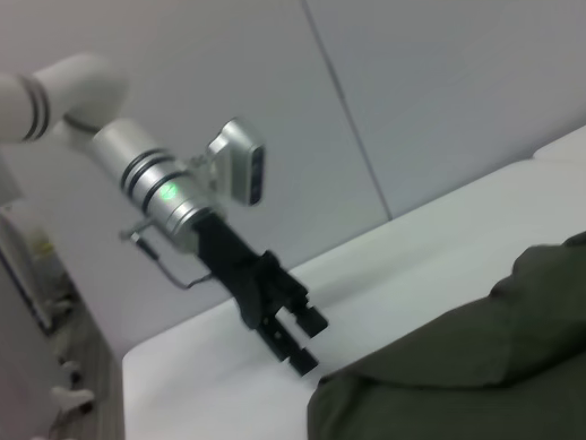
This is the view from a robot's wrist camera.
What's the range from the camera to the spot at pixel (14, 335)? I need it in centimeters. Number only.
220.2

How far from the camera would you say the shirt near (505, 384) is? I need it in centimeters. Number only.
45.5

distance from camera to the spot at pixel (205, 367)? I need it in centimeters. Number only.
70.7

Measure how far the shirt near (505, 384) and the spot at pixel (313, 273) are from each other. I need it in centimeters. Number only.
41.1

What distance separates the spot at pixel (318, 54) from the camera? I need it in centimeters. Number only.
86.9

